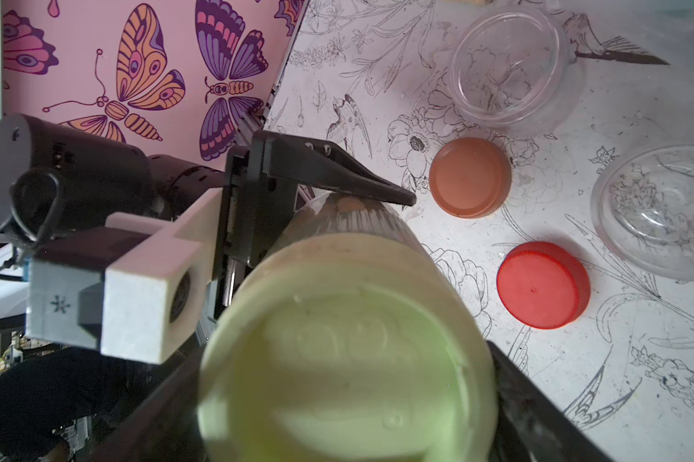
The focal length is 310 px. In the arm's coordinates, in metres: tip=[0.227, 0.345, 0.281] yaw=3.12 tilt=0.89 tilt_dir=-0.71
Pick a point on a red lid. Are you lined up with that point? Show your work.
Red lid: pixel (544, 286)
Where the gripper would land if it went straight down: (537, 262)
Offset right in the picture ~ 0.004 m
Offset up in the picture ~ -0.019 m
Picture right, in the arm's axes = (cos(yaw), sin(yaw)) = (cos(3.12), sin(3.12)) = (-1.000, 0.022)
Picture up, in the arm's axes = (-sin(yaw), cos(yaw)) = (-0.022, -1.000)
Move = offset right * picture right + offset up * picture up = 0.004 * (-1.000, 0.022) + (-0.019) * (-0.022, -1.000) = (-0.004, 0.019) m
New position = tip + move = (0.227, 0.345) + (-0.004, 0.019) = (0.223, 0.364) m
Length of the move = sqrt((-0.004)**2 + 0.019**2) = 0.019 m
Lined up (within 0.02 m)? 0.019 < 0.02, so yes
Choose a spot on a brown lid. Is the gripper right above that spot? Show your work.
Brown lid: pixel (468, 176)
Where the gripper would land if it went straight down: (537, 262)
Offset right in the picture ~ -0.064 m
Offset up in the picture ~ 0.075 m
Picture right, in the arm's axes = (cos(yaw), sin(yaw)) = (cos(3.12), sin(3.12)) = (-1.000, 0.022)
Picture up, in the arm's axes = (-sin(yaw), cos(yaw)) = (-0.022, -1.000)
Move = offset right * picture right + offset up * picture up = -0.064 * (-1.000, 0.022) + 0.075 * (-0.022, -1.000) = (0.062, -0.076) m
New position = tip + move = (0.227, 0.345) + (0.062, -0.076) = (0.289, 0.269) m
Length of the move = sqrt(0.062**2 + (-0.076)**2) = 0.098 m
Lined up (within 0.02 m)? 0.098 >= 0.02, so no
